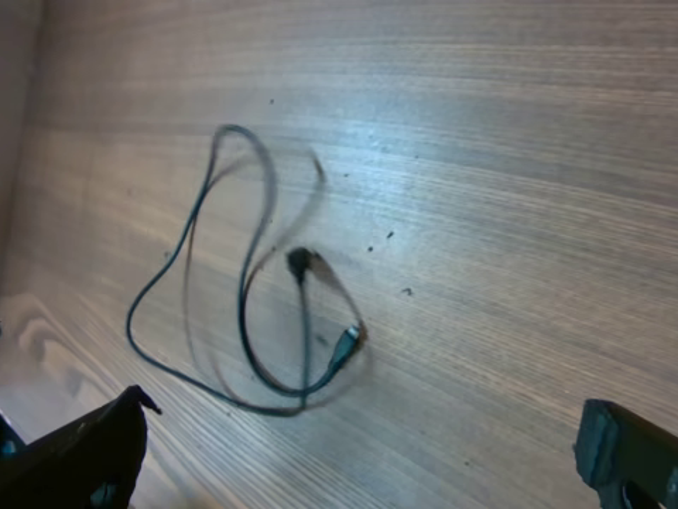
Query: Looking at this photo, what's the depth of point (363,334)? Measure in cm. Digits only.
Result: 39.1
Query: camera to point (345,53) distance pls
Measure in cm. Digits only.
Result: 41.5
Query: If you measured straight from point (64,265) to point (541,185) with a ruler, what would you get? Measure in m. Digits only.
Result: 0.701
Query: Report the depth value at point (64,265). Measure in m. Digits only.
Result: 0.725
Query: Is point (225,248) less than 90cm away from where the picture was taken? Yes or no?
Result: Yes.
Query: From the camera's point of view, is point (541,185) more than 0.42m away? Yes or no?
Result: No.
